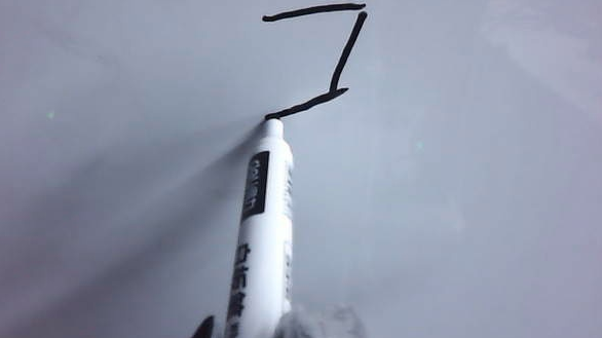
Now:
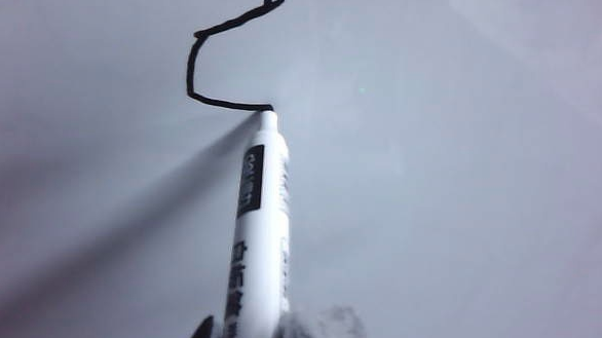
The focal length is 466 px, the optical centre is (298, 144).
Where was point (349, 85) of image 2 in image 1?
[409, 164]
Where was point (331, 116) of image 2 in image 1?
[391, 192]
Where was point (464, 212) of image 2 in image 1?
[528, 292]
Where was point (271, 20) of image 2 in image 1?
[336, 105]
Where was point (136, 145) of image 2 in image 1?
[208, 213]
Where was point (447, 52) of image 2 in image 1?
[507, 137]
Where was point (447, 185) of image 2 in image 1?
[509, 264]
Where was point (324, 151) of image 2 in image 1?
[383, 225]
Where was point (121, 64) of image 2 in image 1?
[201, 141]
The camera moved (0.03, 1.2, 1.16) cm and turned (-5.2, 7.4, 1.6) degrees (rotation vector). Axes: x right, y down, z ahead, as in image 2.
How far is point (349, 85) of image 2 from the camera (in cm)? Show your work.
In image 1: (409, 164)
Lens distortion: small
With the camera's turn undone = (409, 164) rotated by (5.2, -7.4, -1.6) degrees = (347, 119)
Disparity in y = 119 - 85 = 34 px
Pixels from centre = 119 - 144 = -25 px
Depth = (focal length · move down - pixels from centre · move ahead) / disparity = (466 · 1.2 - (-25) · 1.16) / 34 = (559.2 - (-29)) / 34 = 588.2 / 34 = 17.3 cm
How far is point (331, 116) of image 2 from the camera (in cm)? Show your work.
In image 1: (391, 192)
Lens distortion: small
With the camera's turn undone = (391, 192) rotated by (5.2, -7.4, -1.6) degrees = (330, 147)
Disparity in y = 147 - 116 = 31 px
Pixels from centre = 147 - 144 = 3 px
Depth = (focal length · move down - pixels from centre · move ahead) / disparity = (466 · 1.2 - 3 · 1.16) / 31 = (559.2 - 3.48) / 31 = 555.72 / 31 = 17.9 cm
